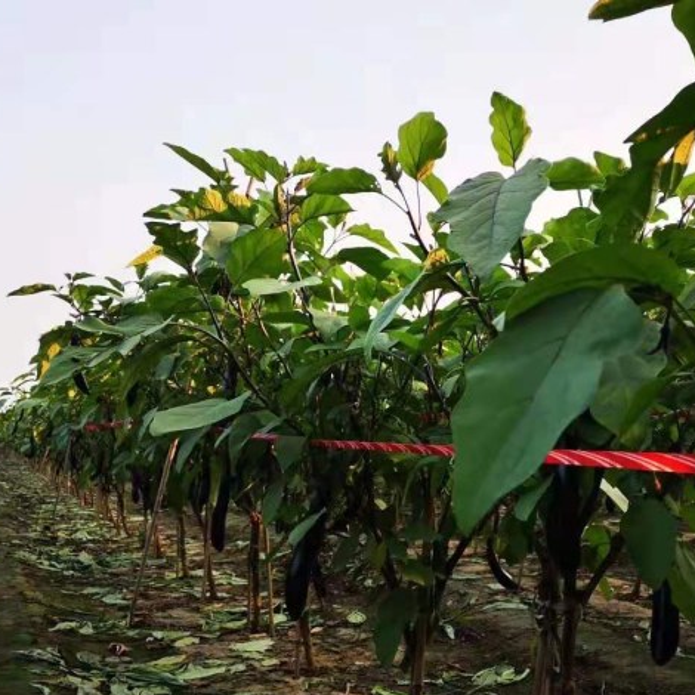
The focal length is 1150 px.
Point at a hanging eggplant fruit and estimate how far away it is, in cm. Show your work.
Pixel: (306, 558)
Endpoints: (292, 618), (323, 487)
Span in the image = √((323 - 292)² + (618 - 487)²) = 135 px
Physical span ≈ 26.0 cm
Depth = focal length × physical span / span in the image = 1150 × 26.0 / 135 = 221.5 cm
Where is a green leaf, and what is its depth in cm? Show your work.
Pixel: (534, 391)
Endpoints: (454, 512), (614, 287)
Span in the image = √((614 - 454)² + (512 - 287)²) = 276 px
Physical span ≈ 23.8 cm
Depth = focal length × physical span / span in the image = 1150 × 23.8 / 276 = 99.2 cm
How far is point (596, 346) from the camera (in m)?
1.008
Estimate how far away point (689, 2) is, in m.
1.114
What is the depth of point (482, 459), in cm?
97.4
